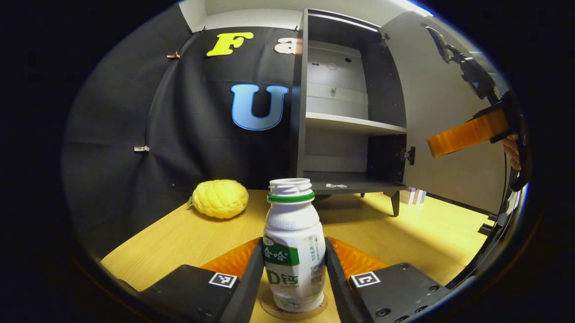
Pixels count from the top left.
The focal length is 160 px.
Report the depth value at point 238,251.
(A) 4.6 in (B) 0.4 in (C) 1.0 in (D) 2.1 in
A
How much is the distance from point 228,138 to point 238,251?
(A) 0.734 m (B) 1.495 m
A
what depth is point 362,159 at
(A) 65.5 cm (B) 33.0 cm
A
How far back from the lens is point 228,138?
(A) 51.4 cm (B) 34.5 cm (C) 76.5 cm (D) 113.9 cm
C
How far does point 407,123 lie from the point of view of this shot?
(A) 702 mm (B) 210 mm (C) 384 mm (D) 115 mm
C
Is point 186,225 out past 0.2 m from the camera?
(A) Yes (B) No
A
